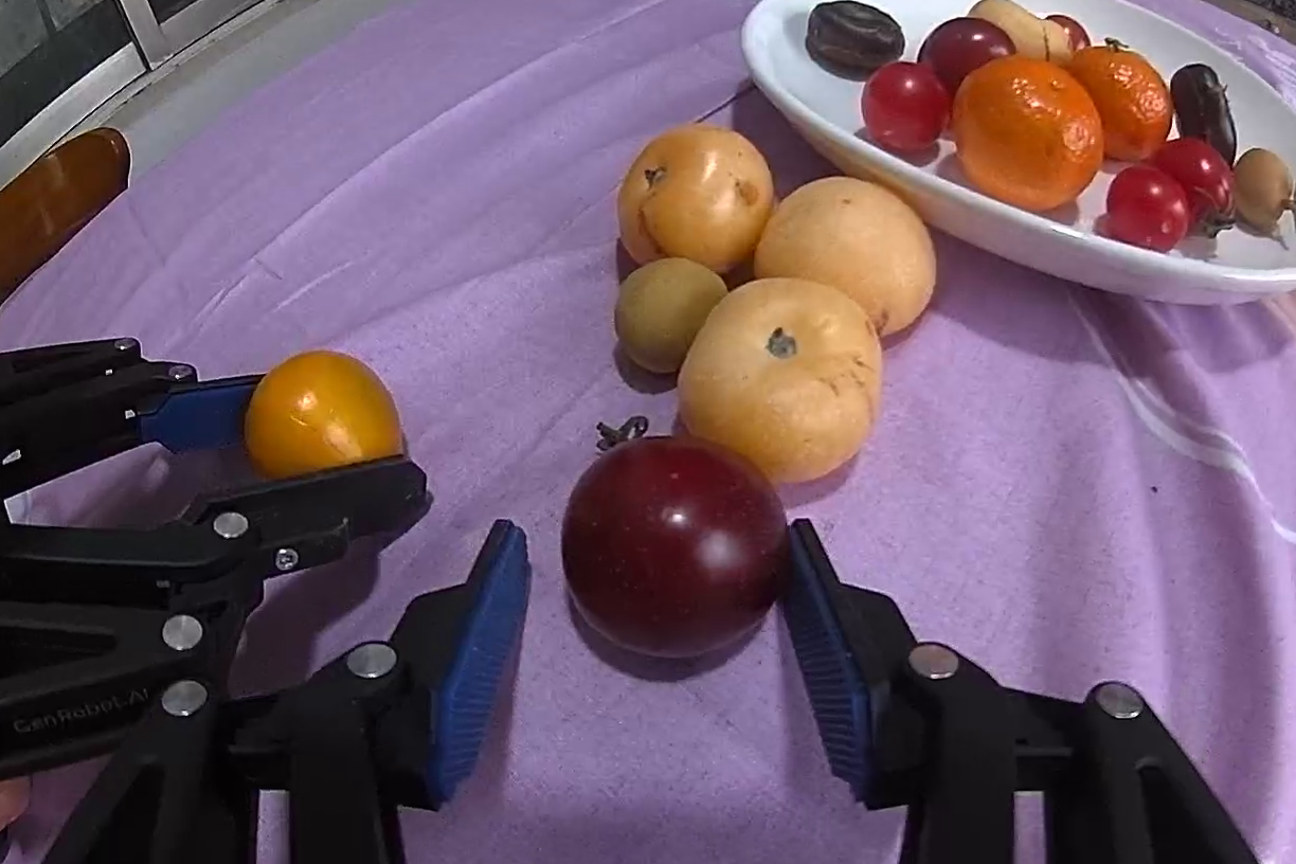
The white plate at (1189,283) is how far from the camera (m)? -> 0.115
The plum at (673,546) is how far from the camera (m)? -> 0.101
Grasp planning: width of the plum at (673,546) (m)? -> 0.040
